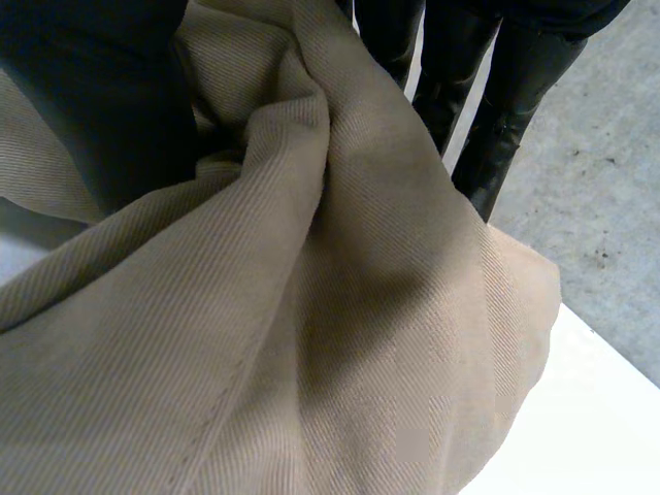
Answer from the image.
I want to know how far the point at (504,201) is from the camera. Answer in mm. approx. 568 mm
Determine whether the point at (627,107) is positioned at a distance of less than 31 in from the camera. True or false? true
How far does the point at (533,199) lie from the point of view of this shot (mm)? approx. 547 mm
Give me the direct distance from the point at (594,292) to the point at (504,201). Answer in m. approx. 0.161 m
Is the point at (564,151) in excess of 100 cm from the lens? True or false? false
